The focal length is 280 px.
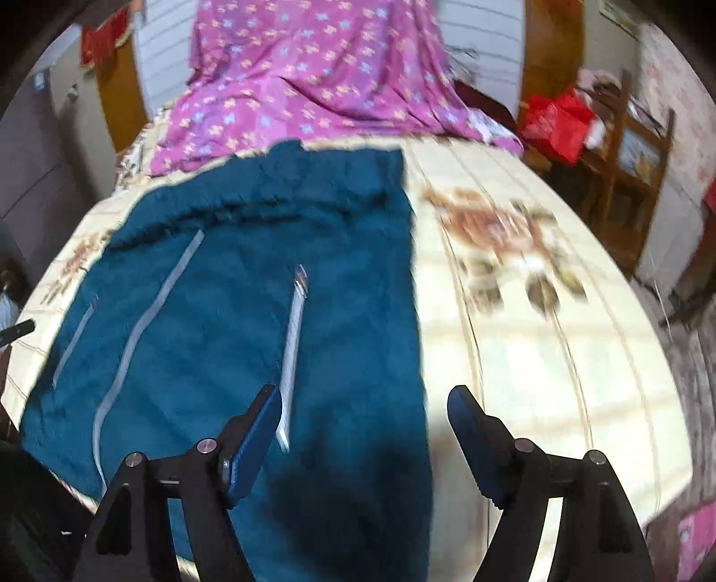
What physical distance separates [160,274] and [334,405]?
0.943 feet

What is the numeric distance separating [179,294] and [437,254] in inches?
11.70

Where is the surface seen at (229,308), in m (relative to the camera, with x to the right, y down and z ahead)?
(-0.122, -0.010, 0.239)

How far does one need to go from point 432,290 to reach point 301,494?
217 mm

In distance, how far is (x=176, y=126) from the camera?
0.594 m

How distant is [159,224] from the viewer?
320 mm

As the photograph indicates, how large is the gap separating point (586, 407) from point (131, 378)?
1.377 ft

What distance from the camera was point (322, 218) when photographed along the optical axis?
1.055ft

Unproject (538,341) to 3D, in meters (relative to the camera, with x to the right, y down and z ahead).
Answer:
(0.174, 0.022, 0.230)

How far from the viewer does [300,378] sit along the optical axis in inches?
7.82

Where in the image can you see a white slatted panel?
(488, 35)

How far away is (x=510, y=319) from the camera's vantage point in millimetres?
247

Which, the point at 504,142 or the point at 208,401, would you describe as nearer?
the point at 208,401

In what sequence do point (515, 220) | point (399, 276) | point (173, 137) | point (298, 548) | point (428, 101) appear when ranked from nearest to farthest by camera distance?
point (298, 548)
point (399, 276)
point (515, 220)
point (173, 137)
point (428, 101)

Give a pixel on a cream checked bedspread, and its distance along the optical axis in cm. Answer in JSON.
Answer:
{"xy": [536, 340], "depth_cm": 23.0}

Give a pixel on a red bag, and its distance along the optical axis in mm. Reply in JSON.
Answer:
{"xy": [557, 122], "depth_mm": 628}

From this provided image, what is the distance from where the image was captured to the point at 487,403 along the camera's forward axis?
7.71 inches

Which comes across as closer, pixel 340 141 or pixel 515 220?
pixel 515 220

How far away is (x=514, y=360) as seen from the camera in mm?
218

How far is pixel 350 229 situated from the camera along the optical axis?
0.311 metres
